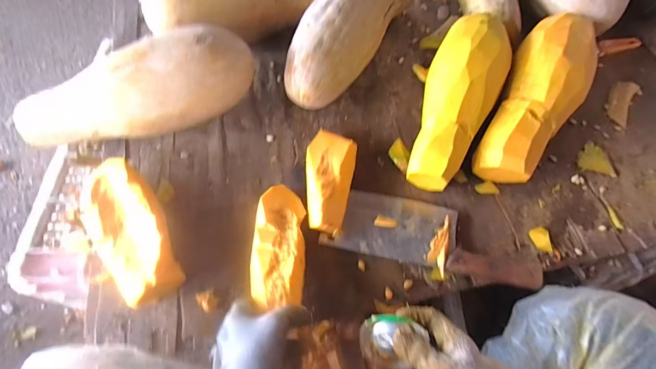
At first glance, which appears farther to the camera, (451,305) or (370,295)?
(451,305)

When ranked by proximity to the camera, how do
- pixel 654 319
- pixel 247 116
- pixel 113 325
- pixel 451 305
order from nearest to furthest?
pixel 654 319 → pixel 113 325 → pixel 451 305 → pixel 247 116

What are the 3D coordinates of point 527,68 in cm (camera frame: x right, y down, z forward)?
(30.2, -17.5, 53.9)

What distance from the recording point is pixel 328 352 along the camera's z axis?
528 mm

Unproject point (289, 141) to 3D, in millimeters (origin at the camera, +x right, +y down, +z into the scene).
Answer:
(-64, -71, 588)

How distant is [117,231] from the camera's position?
488mm

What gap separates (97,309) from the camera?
463 mm

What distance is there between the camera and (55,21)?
4.295 feet

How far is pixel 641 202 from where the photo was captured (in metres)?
0.541

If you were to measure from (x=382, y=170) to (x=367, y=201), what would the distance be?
0.198 ft

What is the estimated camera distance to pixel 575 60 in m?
0.524

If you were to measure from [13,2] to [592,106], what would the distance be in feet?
6.207

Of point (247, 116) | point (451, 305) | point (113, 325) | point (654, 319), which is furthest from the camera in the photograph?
point (247, 116)

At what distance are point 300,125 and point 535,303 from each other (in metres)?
0.420

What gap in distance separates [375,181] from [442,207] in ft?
0.353

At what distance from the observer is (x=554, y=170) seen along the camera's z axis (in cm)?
56.7

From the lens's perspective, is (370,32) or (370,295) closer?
(370,295)

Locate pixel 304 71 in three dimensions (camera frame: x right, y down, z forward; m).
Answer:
(-0.035, -0.170, 0.536)

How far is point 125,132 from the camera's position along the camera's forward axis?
528 mm

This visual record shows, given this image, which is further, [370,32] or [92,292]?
[370,32]

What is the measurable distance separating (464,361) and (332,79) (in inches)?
15.99

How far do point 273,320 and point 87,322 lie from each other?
0.268m

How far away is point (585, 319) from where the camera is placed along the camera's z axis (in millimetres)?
377
